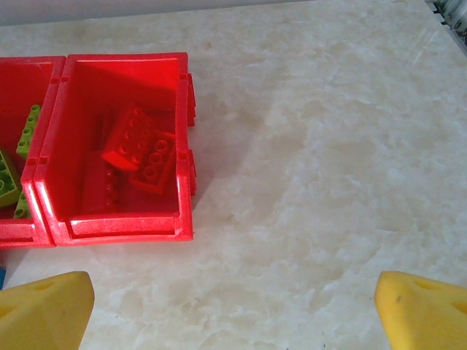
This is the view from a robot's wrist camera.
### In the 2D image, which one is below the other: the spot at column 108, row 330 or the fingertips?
the spot at column 108, row 330

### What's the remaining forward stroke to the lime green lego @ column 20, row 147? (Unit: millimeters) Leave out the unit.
213

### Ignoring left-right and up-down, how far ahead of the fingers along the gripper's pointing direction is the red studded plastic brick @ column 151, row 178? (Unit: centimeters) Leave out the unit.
19.2

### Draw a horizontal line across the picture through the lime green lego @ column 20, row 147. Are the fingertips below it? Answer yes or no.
yes

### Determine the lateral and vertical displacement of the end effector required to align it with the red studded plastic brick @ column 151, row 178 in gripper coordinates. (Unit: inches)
left 3.3, then down 2.1

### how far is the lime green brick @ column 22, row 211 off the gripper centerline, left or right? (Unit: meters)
left 0.202

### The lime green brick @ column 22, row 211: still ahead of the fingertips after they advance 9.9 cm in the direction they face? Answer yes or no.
yes

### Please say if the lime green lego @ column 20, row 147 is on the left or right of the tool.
left

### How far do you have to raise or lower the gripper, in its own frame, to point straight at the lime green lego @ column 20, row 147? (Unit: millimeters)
down 28

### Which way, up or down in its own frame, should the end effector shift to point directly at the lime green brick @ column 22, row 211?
down

